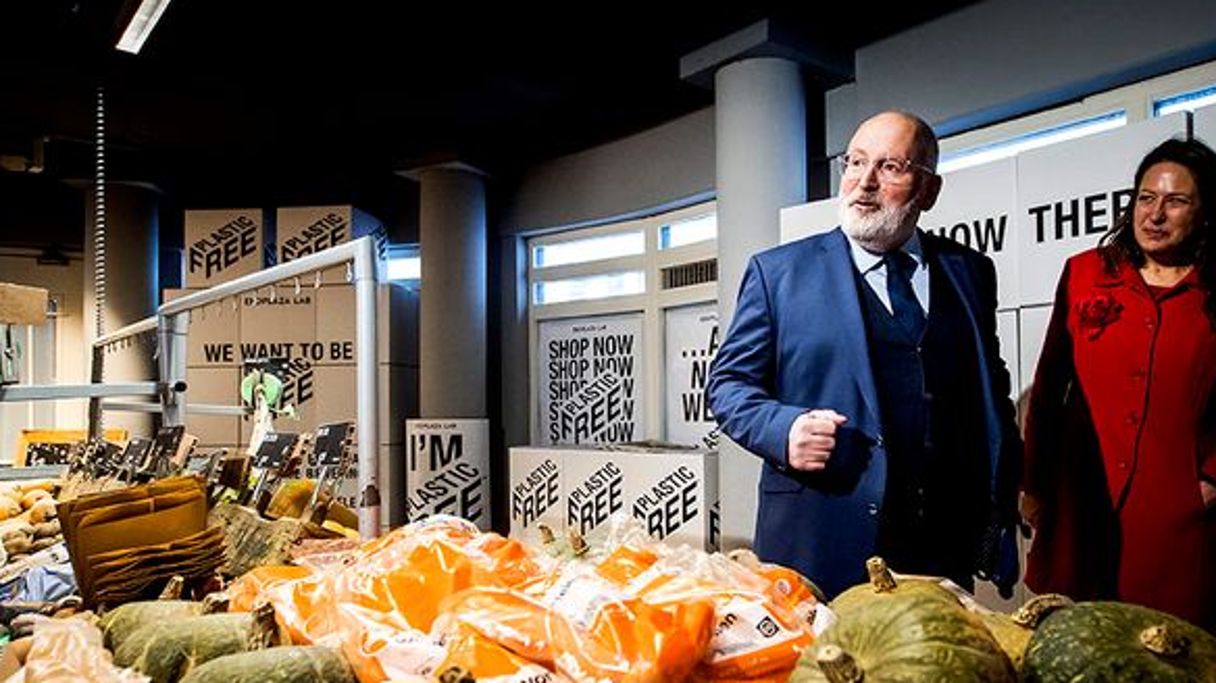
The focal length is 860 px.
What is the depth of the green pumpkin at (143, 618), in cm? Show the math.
Opposite edges: (105, 644), (201, 602)
Real size ≈ 20.2 cm
Size in pixels = √((201 - 105)² + (644 - 602)²) = 105 px
Depth = focal length × real size / size in pixels = 860 × 20.2 / 105 = 165.4 cm
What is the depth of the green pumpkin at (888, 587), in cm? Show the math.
Opposite edges: (827, 606), (965, 597)
Real size ≈ 17.2 cm
Size in pixels = √((965 - 827)² + (606 - 597)²) = 138 px
Depth = focal length × real size / size in pixels = 860 × 17.2 / 138 = 107.2 cm
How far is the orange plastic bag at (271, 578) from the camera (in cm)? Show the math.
Opposite edges: (227, 609), (301, 565)
Real size ≈ 17.5 cm
Size in pixels = √((301 - 227)² + (609 - 565)²) = 86 px
Depth = focal length × real size / size in pixels = 860 × 17.5 / 86 = 175.0 cm
